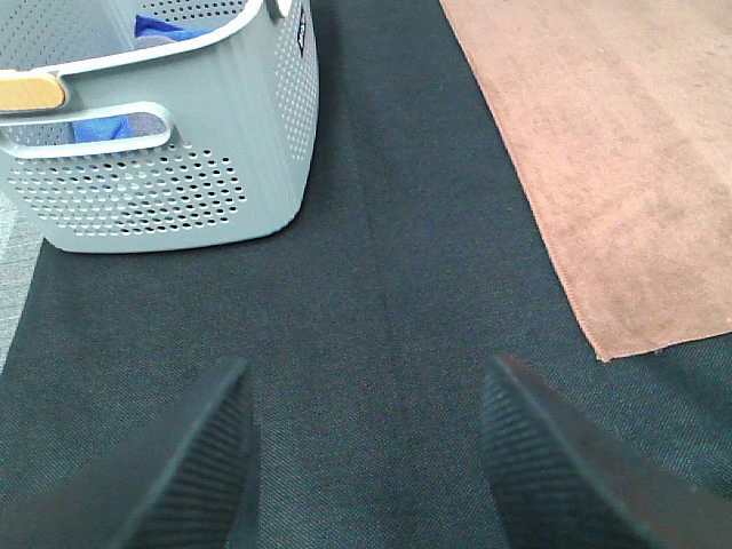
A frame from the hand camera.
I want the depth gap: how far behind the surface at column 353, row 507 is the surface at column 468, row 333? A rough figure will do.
Around 6 cm.
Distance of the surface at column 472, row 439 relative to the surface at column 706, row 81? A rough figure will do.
Around 42 cm.
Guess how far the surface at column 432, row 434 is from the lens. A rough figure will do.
Around 35 cm.
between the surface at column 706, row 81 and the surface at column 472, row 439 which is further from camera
The surface at column 706, row 81.
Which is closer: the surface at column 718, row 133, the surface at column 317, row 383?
The surface at column 317, row 383.
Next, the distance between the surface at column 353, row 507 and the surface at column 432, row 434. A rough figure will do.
Around 6 cm.
